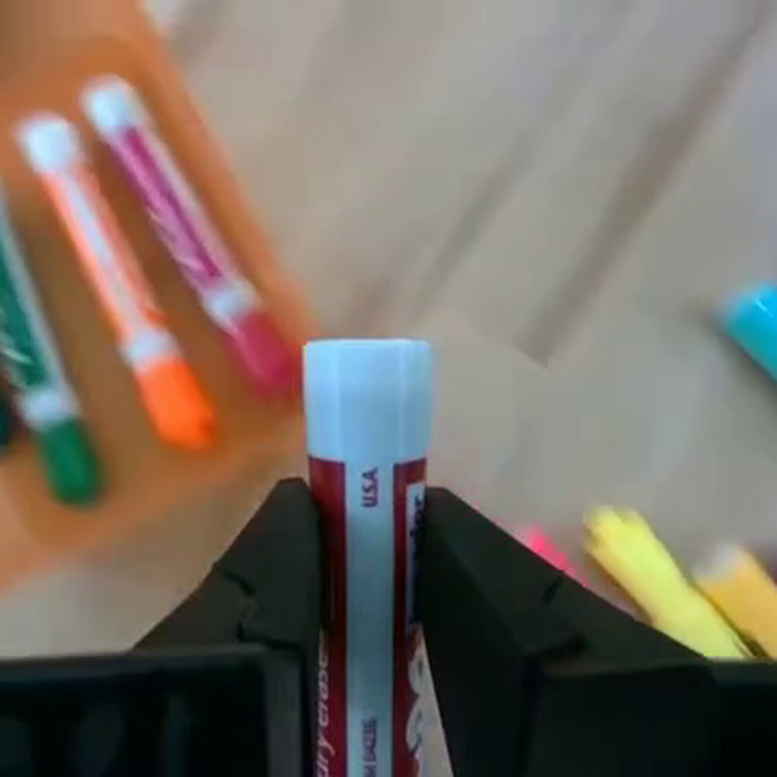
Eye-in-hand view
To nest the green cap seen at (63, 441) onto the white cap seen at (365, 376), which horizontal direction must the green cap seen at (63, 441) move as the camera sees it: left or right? right
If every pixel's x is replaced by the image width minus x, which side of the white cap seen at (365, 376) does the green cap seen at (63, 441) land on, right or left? right
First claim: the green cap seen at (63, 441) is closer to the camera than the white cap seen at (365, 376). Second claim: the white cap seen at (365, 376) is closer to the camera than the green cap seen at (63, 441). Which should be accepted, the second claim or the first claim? the second claim
